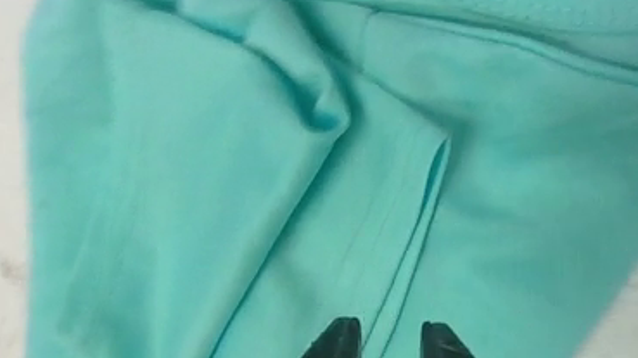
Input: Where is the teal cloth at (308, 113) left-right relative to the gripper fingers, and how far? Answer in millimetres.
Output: It's 28 millimetres left.
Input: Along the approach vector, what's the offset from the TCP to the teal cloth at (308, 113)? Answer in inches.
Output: Close to 3.7 inches.
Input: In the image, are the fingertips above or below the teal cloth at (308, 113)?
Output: In the image, the fingertips are below the teal cloth at (308, 113).
